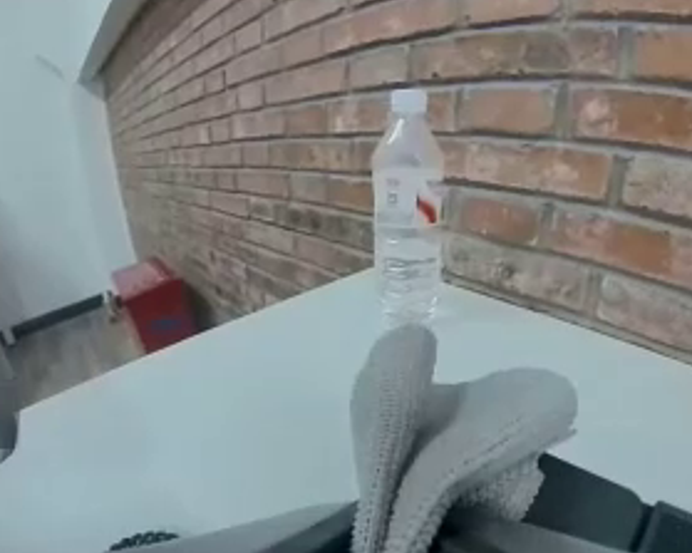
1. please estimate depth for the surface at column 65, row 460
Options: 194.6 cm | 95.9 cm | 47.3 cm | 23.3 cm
23.3 cm
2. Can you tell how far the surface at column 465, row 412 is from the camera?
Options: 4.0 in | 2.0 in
4.0 in
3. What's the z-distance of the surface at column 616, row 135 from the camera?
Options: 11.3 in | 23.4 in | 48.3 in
11.3 in
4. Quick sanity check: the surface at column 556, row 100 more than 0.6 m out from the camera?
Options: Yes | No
No
